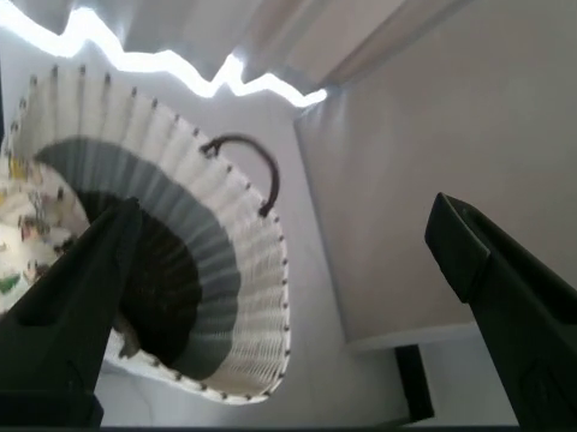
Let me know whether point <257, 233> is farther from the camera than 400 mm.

Yep

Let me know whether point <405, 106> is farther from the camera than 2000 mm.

Nope

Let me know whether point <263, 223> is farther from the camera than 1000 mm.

Nope

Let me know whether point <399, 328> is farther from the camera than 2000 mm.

Nope

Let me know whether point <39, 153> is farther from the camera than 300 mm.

Yep

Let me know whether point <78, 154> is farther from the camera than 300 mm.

Yep

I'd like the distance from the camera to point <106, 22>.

1004 mm

